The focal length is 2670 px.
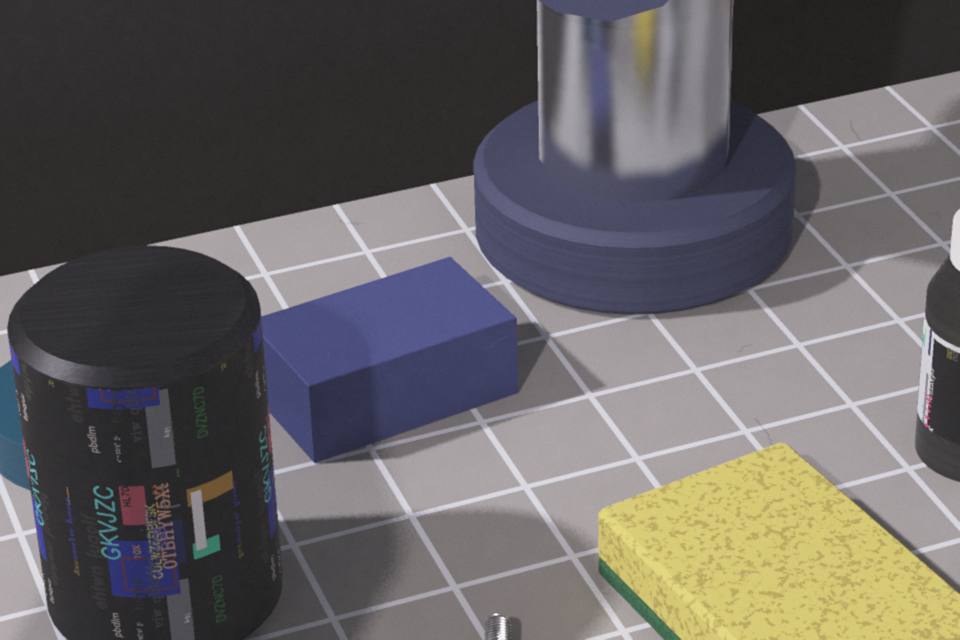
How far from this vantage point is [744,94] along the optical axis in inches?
47.94

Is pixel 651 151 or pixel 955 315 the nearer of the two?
pixel 955 315

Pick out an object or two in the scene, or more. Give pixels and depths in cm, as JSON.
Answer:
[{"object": "block", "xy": [387, 358], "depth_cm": 89.5}]

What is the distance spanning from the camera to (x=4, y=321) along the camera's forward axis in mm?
979

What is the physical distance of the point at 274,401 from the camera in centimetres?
91.7

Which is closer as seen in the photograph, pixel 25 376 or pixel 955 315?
pixel 25 376

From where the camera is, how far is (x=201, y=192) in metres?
1.139

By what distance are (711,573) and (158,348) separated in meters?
0.180

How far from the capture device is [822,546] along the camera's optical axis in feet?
2.672

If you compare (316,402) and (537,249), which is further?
(537,249)

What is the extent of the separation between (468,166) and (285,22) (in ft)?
0.386

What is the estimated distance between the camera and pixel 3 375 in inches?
36.03

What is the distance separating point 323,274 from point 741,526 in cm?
23.9

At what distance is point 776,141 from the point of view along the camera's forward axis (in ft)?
3.299

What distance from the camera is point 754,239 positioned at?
969 mm

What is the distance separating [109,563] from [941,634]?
0.804 feet

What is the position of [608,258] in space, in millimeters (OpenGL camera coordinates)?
(46, 22, -956)

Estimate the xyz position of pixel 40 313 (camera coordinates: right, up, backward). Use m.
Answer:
(-0.128, 0.002, -0.779)
